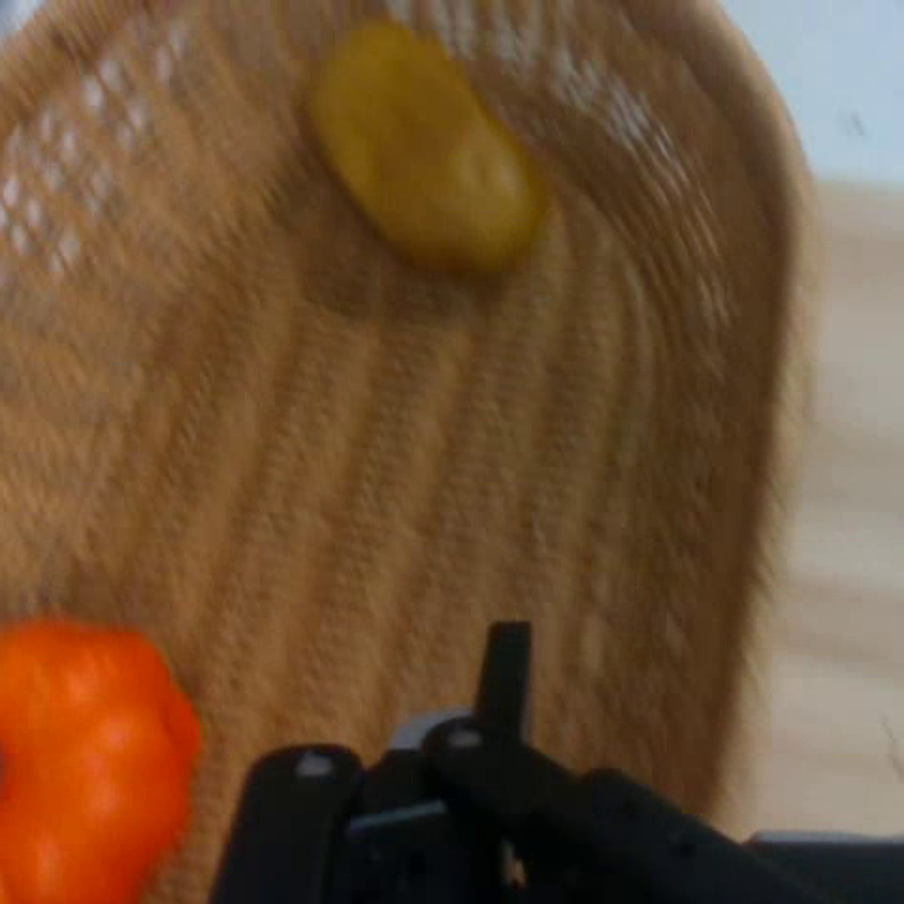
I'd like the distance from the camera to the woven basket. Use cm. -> 36.9cm
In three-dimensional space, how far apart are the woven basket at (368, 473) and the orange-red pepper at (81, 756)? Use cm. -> 11.7cm
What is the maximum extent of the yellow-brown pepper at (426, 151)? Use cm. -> 8.9cm
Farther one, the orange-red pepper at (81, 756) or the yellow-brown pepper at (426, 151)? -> the yellow-brown pepper
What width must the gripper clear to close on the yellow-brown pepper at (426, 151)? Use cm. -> 4.9cm
